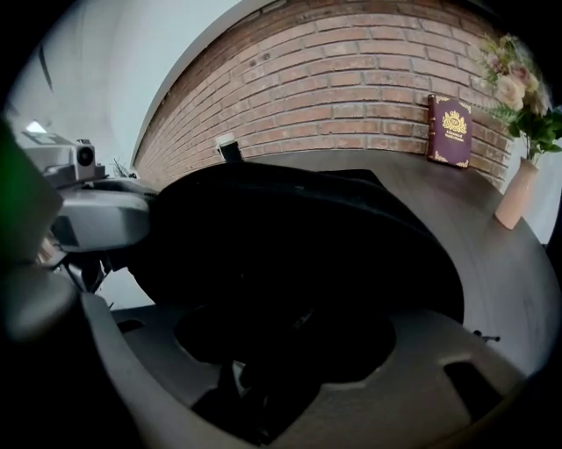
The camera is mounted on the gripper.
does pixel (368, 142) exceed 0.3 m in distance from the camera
yes
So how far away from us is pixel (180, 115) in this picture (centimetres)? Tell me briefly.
Pixel (180, 115) is at a depth of 68.9 cm.
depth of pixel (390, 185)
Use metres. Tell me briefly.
The distance from the camera to pixel (390, 185) is 0.214 m.
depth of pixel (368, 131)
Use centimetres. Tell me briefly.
The camera is separated from pixel (368, 131) by 38.1 cm.
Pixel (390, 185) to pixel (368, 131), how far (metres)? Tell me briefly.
Pixel (390, 185) and pixel (368, 131) sit about 0.324 m from each other.
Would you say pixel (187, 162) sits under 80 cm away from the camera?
no
